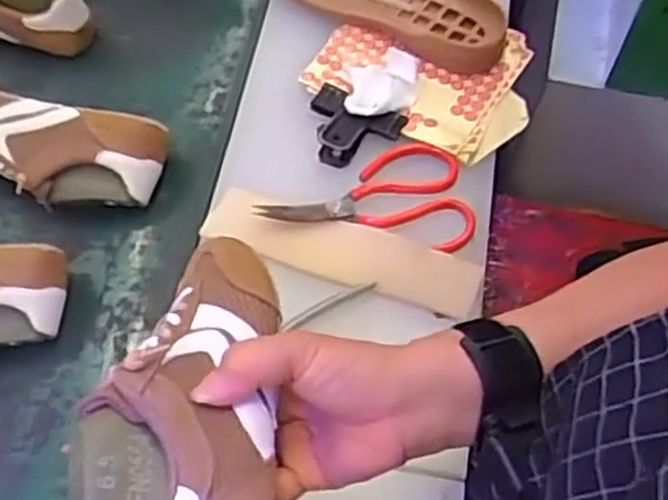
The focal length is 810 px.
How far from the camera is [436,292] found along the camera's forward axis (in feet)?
2.203

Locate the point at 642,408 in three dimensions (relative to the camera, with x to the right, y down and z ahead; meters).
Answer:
(0.109, 0.056, 0.288)

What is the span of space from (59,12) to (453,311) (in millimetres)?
521

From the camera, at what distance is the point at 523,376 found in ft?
1.352

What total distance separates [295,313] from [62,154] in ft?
0.889

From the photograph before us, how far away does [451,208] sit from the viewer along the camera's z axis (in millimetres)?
711

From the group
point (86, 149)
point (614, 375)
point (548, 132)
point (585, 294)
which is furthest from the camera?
point (548, 132)

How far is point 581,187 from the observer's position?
1008mm

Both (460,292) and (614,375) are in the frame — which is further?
(460,292)

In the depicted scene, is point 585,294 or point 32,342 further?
point 32,342

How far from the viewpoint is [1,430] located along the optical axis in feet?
2.223

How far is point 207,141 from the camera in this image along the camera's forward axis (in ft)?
2.656

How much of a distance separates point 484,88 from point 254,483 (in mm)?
521

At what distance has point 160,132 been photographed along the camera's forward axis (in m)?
0.767

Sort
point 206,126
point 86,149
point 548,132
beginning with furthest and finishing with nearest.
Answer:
point 548,132
point 206,126
point 86,149

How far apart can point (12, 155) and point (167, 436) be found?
0.463 meters

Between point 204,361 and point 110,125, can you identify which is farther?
point 110,125

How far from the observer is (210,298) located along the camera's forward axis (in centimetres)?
44.8

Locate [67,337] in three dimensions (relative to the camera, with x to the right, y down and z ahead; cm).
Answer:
(-23.5, 7.7, 71.3)

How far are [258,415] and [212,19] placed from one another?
25.55 inches

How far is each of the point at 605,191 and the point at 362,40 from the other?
1.276 ft

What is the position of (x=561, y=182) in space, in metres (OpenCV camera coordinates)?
(0.283, -0.084, 1.010)

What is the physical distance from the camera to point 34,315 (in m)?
0.689
